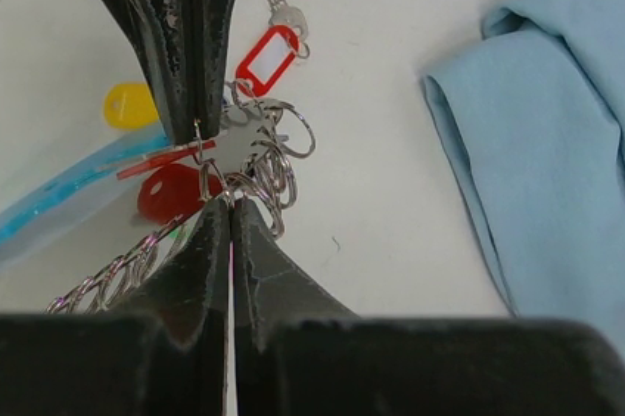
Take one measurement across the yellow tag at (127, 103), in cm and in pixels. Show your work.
Actual span ≈ 2.2 cm
Edge pixels: (123, 84), (134, 129)
Span in pixels = √((134 − 123)² + (129 − 84)²) = 46 px
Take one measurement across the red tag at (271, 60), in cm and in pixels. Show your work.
Actual span ≈ 2.1 cm
Edge pixels: (255, 47), (283, 70)
Span in pixels = √((283 − 255)² + (70 − 47)²) = 36 px
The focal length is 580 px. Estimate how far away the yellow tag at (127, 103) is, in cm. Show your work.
Depth = focal length × actual span / span in pixels = 580 × 2.2 / 46 = 27.7 cm
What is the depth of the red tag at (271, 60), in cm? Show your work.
Depth = focal length × actual span / span in pixels = 580 × 2.1 / 36 = 33.8 cm
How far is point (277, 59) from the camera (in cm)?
32.4
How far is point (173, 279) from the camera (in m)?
0.09
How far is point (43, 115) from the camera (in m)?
0.26
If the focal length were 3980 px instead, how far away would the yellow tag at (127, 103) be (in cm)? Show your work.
Depth = focal length × actual span / span in pixels = 3980 × 2.2 / 46 = 190.3 cm
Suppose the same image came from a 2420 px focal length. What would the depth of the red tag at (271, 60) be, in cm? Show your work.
Depth = focal length × actual span / span in pixels = 2420 × 2.1 / 36 = 141.2 cm
